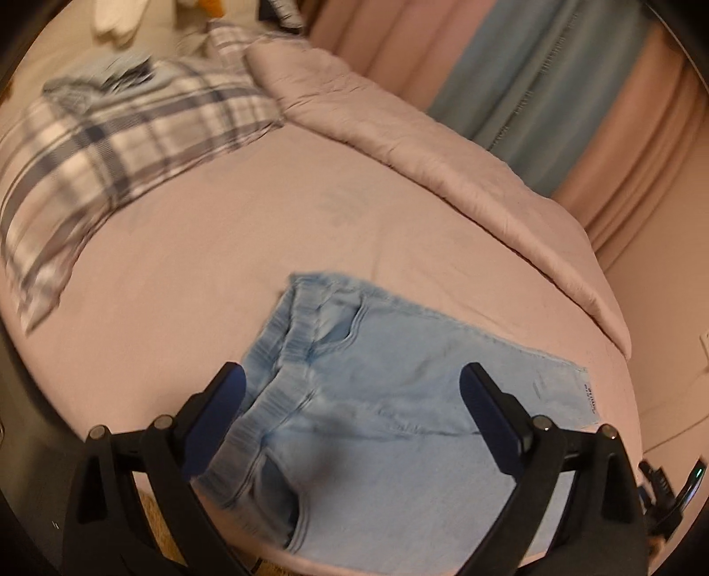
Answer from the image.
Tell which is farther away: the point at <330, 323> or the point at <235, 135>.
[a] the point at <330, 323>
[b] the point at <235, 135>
[b]
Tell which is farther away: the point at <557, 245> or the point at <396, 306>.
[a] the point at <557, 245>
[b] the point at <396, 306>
[a]
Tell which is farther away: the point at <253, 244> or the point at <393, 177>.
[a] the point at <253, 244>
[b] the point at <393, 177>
[b]
